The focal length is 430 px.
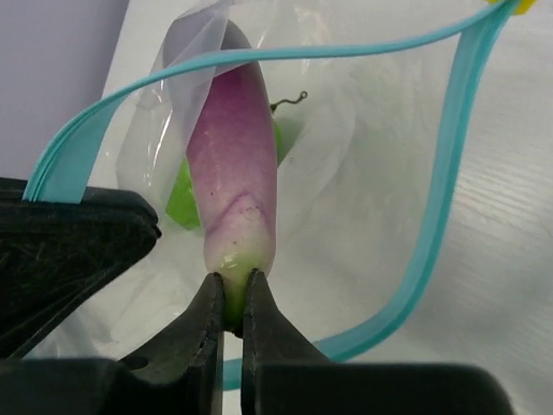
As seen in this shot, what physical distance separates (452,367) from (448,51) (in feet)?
0.721

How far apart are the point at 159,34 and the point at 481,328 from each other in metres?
0.422

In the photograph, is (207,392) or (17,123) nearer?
(207,392)

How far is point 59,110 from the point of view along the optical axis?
0.567 m

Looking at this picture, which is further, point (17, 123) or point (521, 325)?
point (17, 123)

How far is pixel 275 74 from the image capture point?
0.310m

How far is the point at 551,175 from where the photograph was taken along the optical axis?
17.8 centimetres

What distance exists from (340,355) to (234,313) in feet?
0.419

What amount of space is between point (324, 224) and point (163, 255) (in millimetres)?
175

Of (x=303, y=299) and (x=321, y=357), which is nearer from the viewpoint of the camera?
(x=321, y=357)

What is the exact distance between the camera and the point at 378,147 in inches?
9.40

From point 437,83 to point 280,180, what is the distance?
0.369 ft

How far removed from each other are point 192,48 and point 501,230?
0.510 ft

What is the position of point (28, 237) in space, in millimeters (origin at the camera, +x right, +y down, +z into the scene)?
(-61, 7, 101)

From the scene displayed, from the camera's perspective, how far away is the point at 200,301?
111 millimetres

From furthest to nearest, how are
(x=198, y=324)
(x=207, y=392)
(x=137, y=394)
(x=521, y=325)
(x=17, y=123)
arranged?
(x=17, y=123) → (x=521, y=325) → (x=198, y=324) → (x=207, y=392) → (x=137, y=394)

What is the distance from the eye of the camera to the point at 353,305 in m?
0.230

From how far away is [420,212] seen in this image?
8.43 inches

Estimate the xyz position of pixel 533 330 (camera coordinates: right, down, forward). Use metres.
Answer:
(0.102, 0.049, 0.171)

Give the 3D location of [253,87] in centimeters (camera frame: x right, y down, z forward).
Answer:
(-1.0, -5.0, 18.1)

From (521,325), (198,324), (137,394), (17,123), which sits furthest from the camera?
(17,123)

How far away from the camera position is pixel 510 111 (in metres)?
0.194

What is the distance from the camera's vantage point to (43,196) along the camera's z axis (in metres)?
0.106
